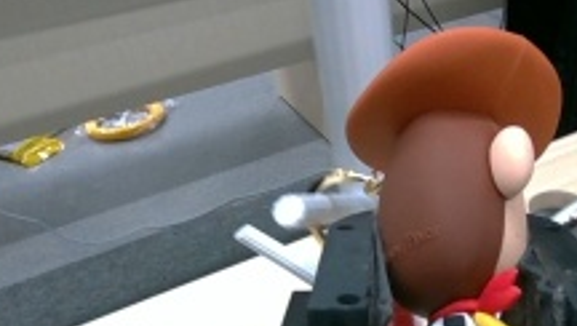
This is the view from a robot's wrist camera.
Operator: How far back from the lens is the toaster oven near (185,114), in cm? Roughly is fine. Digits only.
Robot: not in the image
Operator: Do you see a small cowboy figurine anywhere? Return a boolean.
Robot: true
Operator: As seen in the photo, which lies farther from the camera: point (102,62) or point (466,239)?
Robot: point (102,62)
